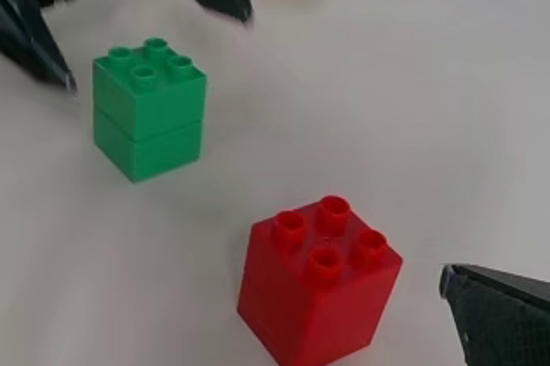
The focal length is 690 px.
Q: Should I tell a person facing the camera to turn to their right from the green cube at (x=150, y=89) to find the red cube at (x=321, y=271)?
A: no
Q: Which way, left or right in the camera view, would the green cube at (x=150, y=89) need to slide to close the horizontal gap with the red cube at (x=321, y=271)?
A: right
